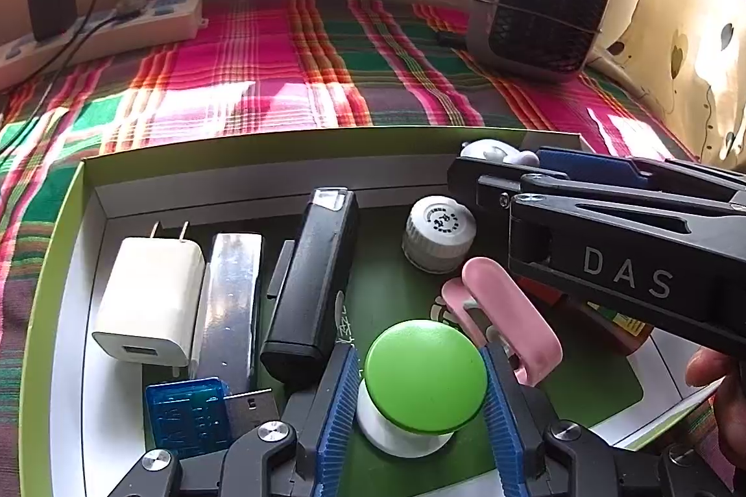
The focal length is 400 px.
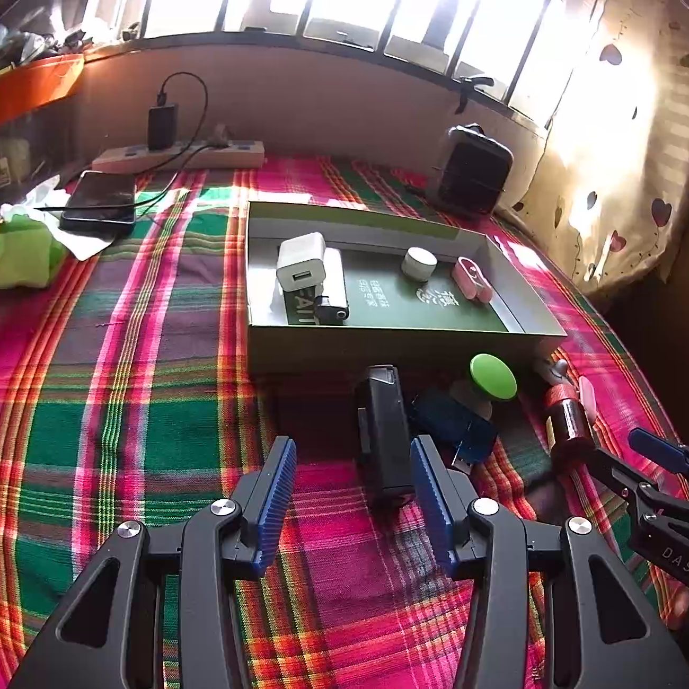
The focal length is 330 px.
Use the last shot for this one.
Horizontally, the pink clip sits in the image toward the right.
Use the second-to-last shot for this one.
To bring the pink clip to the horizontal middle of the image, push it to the left.
